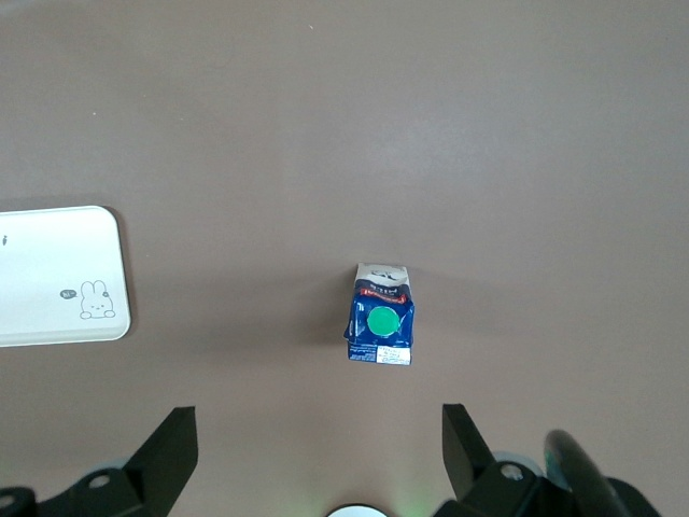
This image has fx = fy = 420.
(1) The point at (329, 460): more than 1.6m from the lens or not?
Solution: no
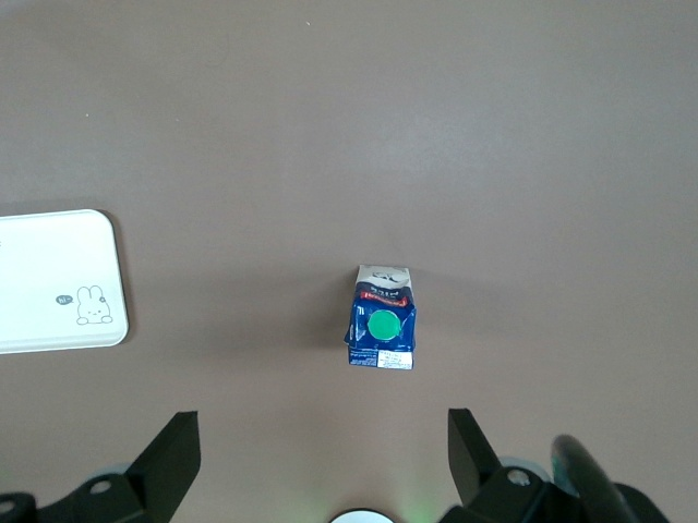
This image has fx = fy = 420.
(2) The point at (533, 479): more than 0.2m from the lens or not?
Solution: no
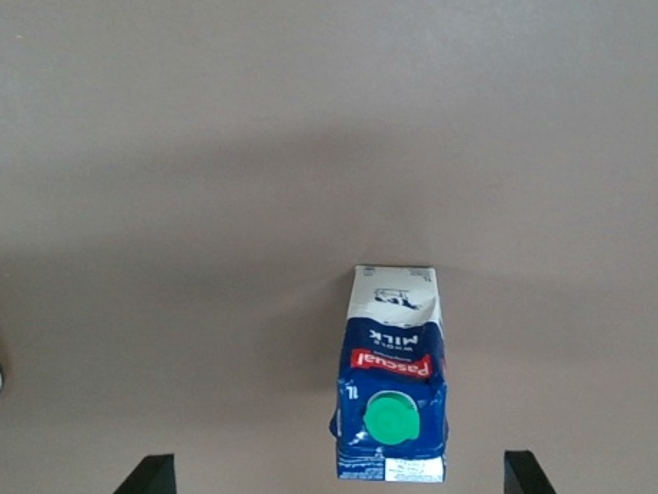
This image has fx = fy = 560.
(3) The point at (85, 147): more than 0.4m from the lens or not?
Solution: yes
